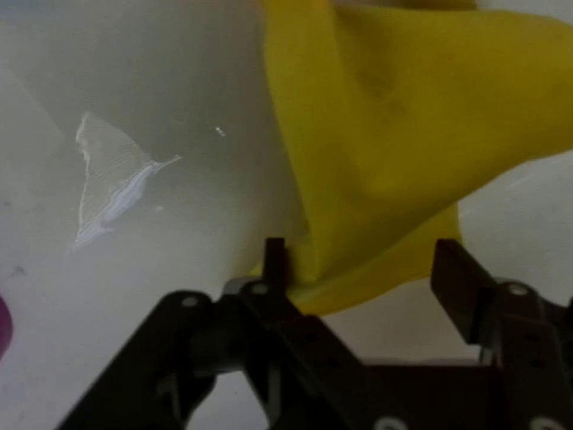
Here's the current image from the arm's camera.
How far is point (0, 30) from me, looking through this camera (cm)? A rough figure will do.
about 13 cm
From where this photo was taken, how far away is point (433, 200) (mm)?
about 126 mm
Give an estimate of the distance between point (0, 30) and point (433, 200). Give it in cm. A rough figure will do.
about 14 cm
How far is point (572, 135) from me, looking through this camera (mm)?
about 130 mm
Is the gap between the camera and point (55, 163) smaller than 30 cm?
yes
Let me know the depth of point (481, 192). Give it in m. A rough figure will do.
about 0.22 m
